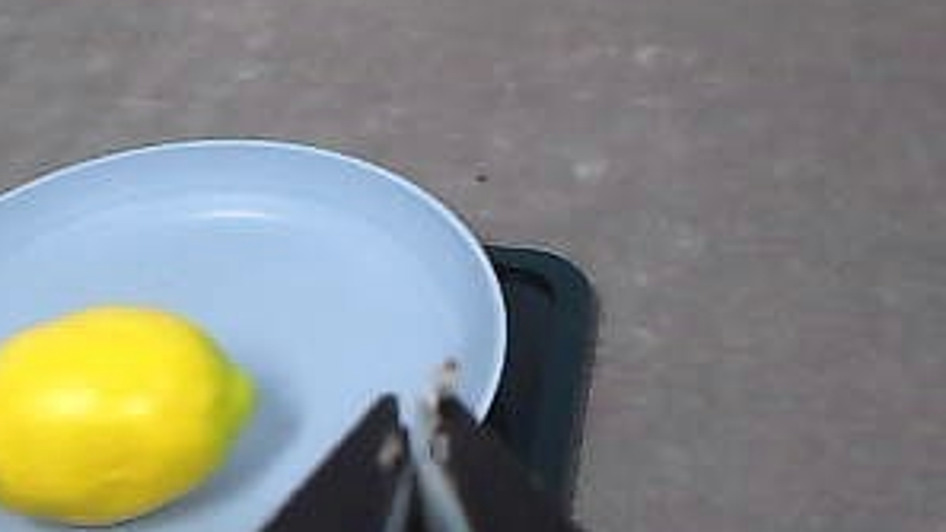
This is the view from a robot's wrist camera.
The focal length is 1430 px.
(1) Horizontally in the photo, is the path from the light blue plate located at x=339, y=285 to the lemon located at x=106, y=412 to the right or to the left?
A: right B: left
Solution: B
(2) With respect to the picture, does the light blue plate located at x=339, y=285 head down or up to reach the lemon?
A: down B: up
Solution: A
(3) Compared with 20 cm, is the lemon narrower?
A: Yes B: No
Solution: A
